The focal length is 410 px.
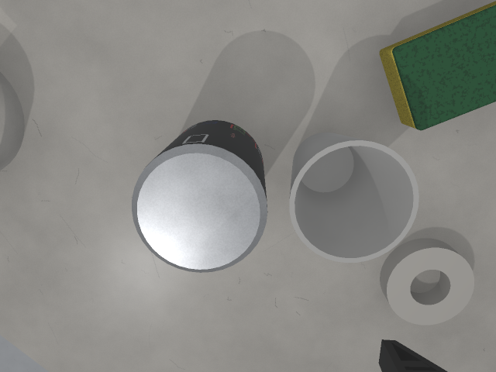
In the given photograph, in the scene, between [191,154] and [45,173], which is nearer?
[191,154]

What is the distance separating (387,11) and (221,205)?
0.191 metres

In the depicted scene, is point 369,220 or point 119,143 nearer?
point 369,220

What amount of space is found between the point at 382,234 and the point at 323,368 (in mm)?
190

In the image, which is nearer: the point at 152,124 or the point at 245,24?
the point at 245,24

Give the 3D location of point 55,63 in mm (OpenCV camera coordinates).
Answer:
(-143, -91, 307)

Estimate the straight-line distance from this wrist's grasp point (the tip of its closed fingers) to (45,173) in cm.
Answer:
26.6

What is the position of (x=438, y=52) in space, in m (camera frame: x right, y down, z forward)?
(0.123, -0.086, 0.267)

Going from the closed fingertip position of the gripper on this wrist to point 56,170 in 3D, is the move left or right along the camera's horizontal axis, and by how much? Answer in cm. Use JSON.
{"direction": "left", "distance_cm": 13.5}

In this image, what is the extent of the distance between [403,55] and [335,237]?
0.413ft

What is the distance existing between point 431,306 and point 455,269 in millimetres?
37

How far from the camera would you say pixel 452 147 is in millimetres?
320

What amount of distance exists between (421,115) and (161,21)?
193 mm

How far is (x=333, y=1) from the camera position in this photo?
0.293 m

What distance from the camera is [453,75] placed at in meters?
0.270

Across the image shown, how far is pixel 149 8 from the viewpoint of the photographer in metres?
0.296

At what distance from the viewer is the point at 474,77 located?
27.0 centimetres

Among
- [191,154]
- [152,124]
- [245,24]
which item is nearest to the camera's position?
[191,154]

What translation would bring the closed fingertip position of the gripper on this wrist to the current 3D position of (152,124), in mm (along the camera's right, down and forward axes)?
(-56, -92, 205)

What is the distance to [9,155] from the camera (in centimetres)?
31.5

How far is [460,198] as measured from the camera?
331mm

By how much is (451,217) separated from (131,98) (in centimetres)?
27.0

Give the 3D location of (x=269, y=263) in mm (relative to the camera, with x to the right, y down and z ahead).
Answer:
(18, 65, 349)

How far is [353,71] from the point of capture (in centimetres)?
30.6

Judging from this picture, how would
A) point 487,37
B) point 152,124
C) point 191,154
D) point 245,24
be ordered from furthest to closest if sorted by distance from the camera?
1. point 152,124
2. point 245,24
3. point 487,37
4. point 191,154

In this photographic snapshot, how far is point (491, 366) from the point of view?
0.374m
